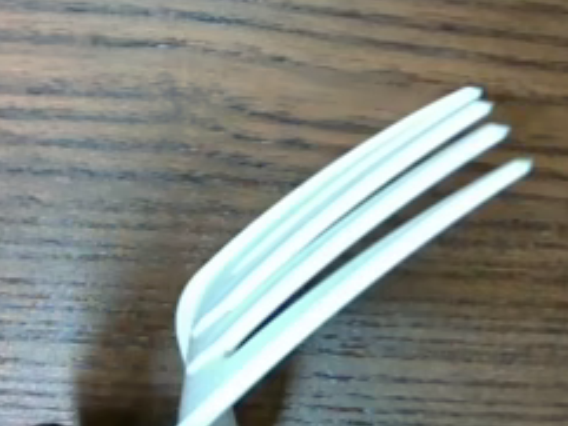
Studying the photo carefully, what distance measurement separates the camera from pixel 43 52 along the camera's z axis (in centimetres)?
9.1

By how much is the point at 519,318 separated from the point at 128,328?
1.90 inches

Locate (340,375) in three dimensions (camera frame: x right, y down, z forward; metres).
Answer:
(0.007, 0.020, 0.097)

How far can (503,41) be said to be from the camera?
0.255 ft

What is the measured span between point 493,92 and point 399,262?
2.3 cm

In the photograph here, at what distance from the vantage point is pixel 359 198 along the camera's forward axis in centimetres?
8.7

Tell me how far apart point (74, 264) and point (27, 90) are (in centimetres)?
2.1

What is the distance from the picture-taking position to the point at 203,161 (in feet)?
0.297

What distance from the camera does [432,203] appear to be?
8.5 cm

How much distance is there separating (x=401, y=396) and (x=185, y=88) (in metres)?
0.045

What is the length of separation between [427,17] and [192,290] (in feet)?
0.141

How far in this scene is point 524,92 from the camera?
0.079 metres

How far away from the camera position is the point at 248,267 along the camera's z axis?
93 mm

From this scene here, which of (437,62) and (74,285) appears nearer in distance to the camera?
(437,62)

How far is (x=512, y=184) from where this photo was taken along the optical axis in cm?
8.3

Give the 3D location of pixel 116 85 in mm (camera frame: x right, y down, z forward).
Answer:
(-18, -14, 90)

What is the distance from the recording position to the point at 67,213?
97 millimetres

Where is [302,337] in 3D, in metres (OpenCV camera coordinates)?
(0.003, 0.015, 0.093)
